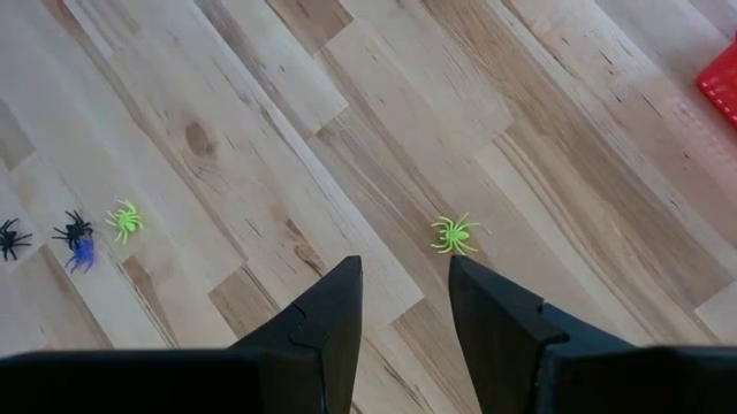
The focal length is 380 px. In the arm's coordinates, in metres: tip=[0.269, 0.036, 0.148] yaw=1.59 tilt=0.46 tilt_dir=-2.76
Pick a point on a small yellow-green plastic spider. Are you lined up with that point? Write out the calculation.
Small yellow-green plastic spider: at (454, 235)
Spot straight below the gripper: (429, 249)
Offset right in the picture ≈ 0.017 m
Offset up in the picture ≈ 0.011 m
Picture right, in the arm's axes = (cos(yaw), sin(yaw)) = (cos(1.59), sin(1.59)) = (-0.019, 1.000)
Picture up, in the arm's axes = (-sin(yaw), cos(yaw)) = (-1.000, -0.019)
Move = offset right · picture right + offset up · picture up = 0.017 · (-0.019, 1.000) + 0.011 · (-1.000, -0.019) = (-0.011, 0.017) m
New position = tip + move = (0.269, 0.036) + (-0.011, 0.017) = (0.258, 0.053) m
Distance to move = √((-0.011)² + 0.017²) = 0.02025 m
Lined up (within 0.02 m)? 0.02025 ≥ 0.02, so no
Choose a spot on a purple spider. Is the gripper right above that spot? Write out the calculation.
Purple spider: at (83, 251)
Spot straight below the gripper: (429, 249)
Offset right in the picture ≈ -0.279 m
Offset up in the picture ≈ -0.003 m
Picture right, in the arm's axes = (cos(yaw), sin(yaw)) = (cos(1.59), sin(1.59)) = (-0.019, 1.000)
Picture up, in the arm's axes = (-sin(yaw), cos(yaw)) = (-1.000, -0.019)
Move = offset right · picture right + offset up · picture up = -0.279 · (-0.019, 1.000) + (-0.003) · (-1.000, -0.019) = (0.008, -0.279) m
New position = tip + move = (0.269, 0.036) + (0.008, -0.279) = (0.277, -0.243) m
Distance to move = √(0.008² + (-0.279)²) = 0.279 m
Lined up (within 0.02 m)? 0.279 ≥ 0.02, so no
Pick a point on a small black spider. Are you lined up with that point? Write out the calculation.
Small black spider: at (8, 236)
Spot straight below the gripper: (429, 249)
Offset right in the picture ≈ -0.348 m
Offset up in the picture ≈ 0.010 m
Picture right, in the arm's axes = (cos(yaw), sin(yaw)) = (cos(1.59), sin(1.59)) = (-0.019, 1.000)
Picture up, in the arm's axes = (-sin(yaw), cos(yaw)) = (-1.000, -0.019)
Move = offset right · picture right + offset up · picture up = -0.348 · (-0.019, 1.000) + 0.010 · (-1.000, -0.019) = (-0.003, -0.348) m
New position = tip + move = (0.269, 0.036) + (-0.003, -0.348) = (0.266, -0.312) m
Distance to move = √((-0.003)² + (-0.348)²) = 0.348 m
Lined up (within 0.02 m)? 0.348 ≥ 0.02, so no
